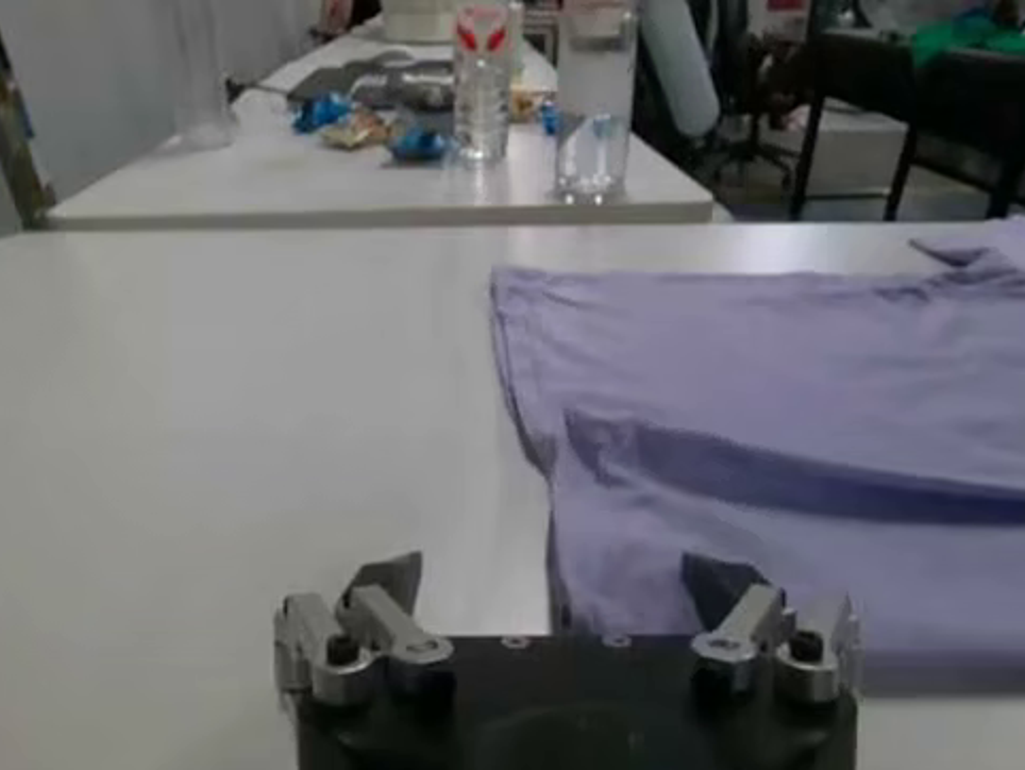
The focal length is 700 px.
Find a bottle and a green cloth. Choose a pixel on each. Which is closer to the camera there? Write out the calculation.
Bottle: at (481, 45), depth ≈ 69.8 cm
Green cloth: at (930, 47), depth ≈ 212.6 cm
Comparison: 69.8 < 212.6
Closer to the camera: bottle
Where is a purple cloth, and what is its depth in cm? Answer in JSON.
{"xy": [902, 439], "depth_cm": 30.4}
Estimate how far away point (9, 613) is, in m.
0.225
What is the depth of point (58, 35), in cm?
189.3
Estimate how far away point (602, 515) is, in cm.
25.3
